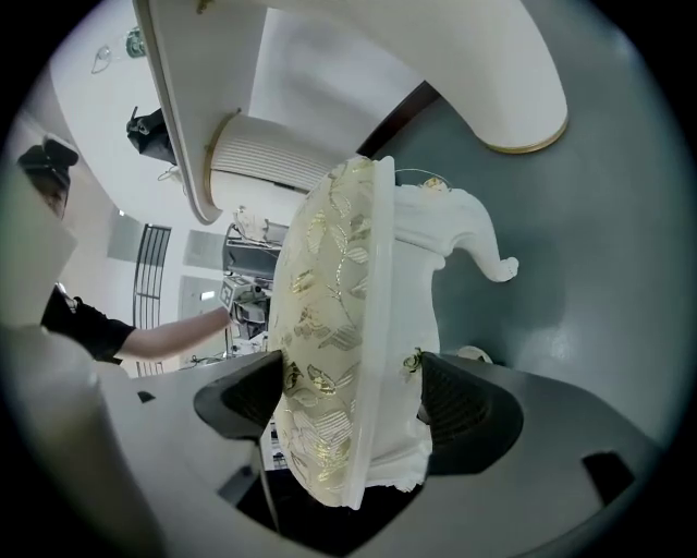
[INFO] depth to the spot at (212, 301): 3935 millimetres
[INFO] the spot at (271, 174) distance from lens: 473 millimetres
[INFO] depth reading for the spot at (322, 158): 519 millimetres
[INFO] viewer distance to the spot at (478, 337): 345 millimetres
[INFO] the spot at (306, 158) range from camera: 493 millimetres
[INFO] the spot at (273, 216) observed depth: 605 millimetres
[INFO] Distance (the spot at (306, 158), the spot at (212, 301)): 5213 millimetres
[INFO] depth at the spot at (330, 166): 537 millimetres
